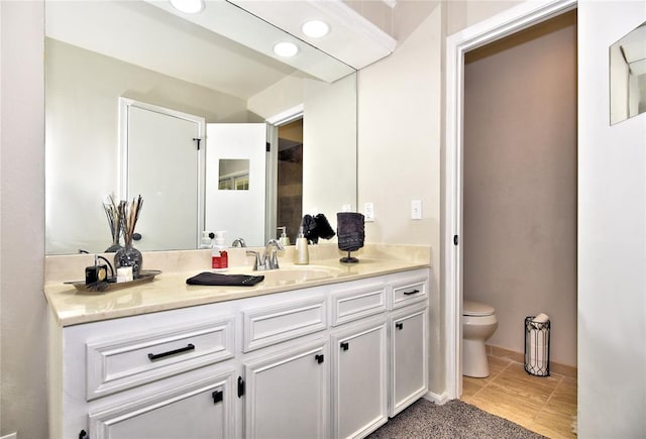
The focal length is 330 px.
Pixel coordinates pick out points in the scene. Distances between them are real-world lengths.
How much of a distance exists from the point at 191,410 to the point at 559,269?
8.23 feet

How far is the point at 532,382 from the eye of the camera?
2.18 meters

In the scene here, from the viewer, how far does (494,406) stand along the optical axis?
188 cm

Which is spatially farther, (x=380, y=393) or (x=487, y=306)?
(x=487, y=306)

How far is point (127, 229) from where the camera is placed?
1321 millimetres

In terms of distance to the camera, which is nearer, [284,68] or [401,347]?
[401,347]

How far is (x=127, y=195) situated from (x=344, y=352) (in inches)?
46.9

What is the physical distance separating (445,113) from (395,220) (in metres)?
0.71

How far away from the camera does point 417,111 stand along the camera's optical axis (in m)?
2.02

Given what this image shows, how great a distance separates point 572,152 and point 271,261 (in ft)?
7.21

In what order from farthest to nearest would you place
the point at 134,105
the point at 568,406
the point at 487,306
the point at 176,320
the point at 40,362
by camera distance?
the point at 487,306 > the point at 568,406 > the point at 134,105 > the point at 40,362 > the point at 176,320

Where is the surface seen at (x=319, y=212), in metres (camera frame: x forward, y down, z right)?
(2.31, -0.05, -0.02)

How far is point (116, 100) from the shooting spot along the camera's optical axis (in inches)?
57.3

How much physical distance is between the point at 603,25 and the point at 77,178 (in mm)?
2279

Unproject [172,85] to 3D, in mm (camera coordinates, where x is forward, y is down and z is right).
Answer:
(1632, -668, -751)

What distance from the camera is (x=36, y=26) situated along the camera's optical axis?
122cm

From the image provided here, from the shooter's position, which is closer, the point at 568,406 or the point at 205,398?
the point at 205,398

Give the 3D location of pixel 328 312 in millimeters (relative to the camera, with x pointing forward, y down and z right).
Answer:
(1363, 386, 23)

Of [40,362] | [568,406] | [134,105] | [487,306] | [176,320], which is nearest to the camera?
[176,320]

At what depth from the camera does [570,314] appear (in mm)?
2289

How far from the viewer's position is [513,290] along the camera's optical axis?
2.57 meters

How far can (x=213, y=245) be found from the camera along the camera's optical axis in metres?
1.69

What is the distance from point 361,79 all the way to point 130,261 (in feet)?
6.33
